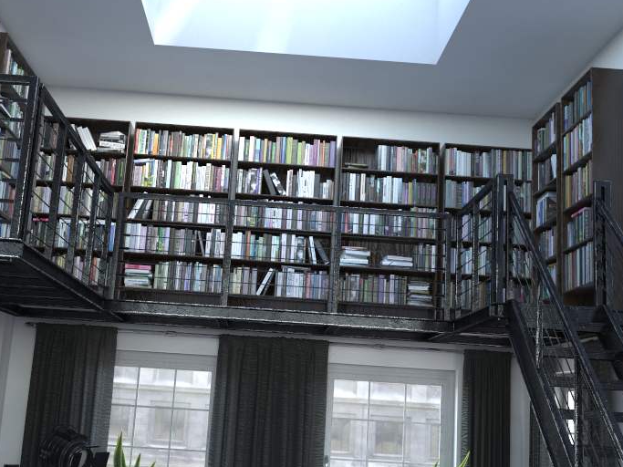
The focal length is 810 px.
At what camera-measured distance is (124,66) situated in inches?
266

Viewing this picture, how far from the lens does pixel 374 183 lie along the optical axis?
7028 millimetres

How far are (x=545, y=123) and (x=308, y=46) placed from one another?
197 cm

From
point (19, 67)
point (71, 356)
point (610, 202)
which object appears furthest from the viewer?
point (71, 356)

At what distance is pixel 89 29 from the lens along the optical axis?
6.12 meters

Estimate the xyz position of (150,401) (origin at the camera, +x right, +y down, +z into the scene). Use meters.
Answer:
(-1.39, 1.45, 6.91)

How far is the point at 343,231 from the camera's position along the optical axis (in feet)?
22.7

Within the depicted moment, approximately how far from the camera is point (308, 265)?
22.6 ft

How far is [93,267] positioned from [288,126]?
2149 mm

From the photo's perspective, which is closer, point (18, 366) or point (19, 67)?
point (19, 67)

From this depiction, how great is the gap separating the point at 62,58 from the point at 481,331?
404 cm

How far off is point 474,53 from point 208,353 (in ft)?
10.7

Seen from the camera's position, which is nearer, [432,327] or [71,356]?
[432,327]

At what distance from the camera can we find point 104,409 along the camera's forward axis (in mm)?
6627

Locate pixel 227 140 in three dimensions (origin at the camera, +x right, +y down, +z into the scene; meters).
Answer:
(-0.73, -0.81, 7.01)

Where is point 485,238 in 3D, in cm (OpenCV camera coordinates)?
(149, 4, 697)

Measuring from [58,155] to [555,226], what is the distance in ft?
11.8

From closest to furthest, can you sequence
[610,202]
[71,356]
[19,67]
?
1. [610,202]
2. [19,67]
3. [71,356]

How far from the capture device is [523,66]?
6.39 meters

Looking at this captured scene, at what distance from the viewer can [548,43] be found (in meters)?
5.99

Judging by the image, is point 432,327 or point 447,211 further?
point 447,211

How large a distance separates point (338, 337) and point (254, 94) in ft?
7.48

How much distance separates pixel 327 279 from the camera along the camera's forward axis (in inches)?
268
